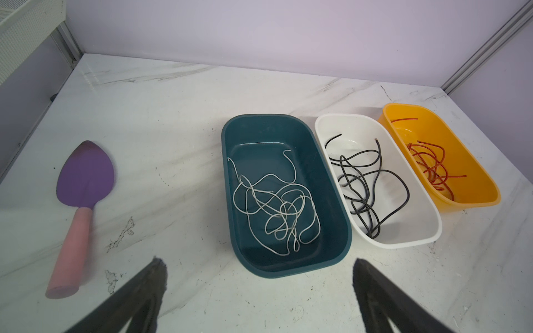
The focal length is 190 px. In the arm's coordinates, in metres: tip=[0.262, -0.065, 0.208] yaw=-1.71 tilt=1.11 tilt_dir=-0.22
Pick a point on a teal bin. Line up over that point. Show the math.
Teal bin: pixel (258, 136)
Going straight down, the gripper lands at: (235, 298)
Gap right in the picture ≈ 0.025 m
Gap up in the picture ≈ 0.247 m
Picture right, in the arm's axes = (cos(yaw), sin(yaw)) = (cos(-1.71), sin(-1.71)) = (-0.139, -0.990)
Picture up, in the arm's axes = (-sin(yaw), cos(yaw)) = (0.990, -0.139)
Move = gap right × picture right + gap up × picture up = 0.025 × (-0.139, -0.990) + 0.247 × (0.990, -0.139) = (0.241, -0.059) m
Goal = tip + move = (0.262, -0.065) + (0.241, -0.059) = (0.503, -0.124) m
Distance to move = √(0.241² + (-0.059)²) = 0.248 m
Lined up before the move (within 0.02 m)? 0.248 ≥ 0.02, so no
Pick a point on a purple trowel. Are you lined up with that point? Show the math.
Purple trowel: pixel (86, 181)
Going straight down, the gripper lands at: (235, 298)
Gap right in the picture ≈ -0.234 m
Gap up in the picture ≈ 0.138 m
Picture right, in the arm's axes = (cos(yaw), sin(yaw)) = (cos(-1.71), sin(-1.71)) = (-0.139, -0.990)
Picture up, in the arm's axes = (-sin(yaw), cos(yaw)) = (0.990, -0.139)
Move = gap right × picture right + gap up × picture up = -0.234 × (-0.139, -0.990) + 0.138 × (0.990, -0.139) = (0.169, 0.212) m
Goal = tip + move = (0.262, -0.065) + (0.169, 0.212) = (0.431, 0.147) m
Distance to move = √(0.169² + 0.212²) = 0.271 m
Lined up (within 0.02 m)? 0.271 ≥ 0.02, so no
